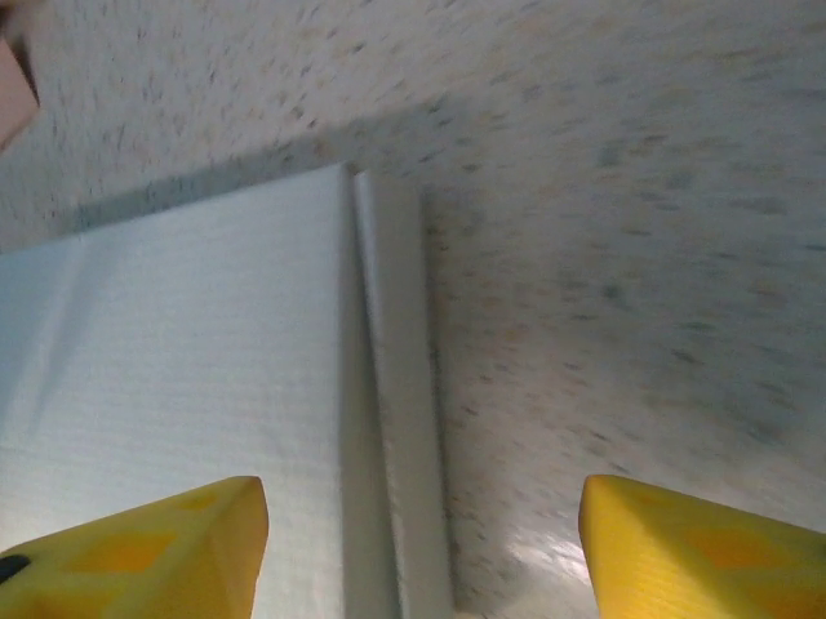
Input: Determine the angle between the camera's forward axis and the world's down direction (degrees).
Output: 31 degrees
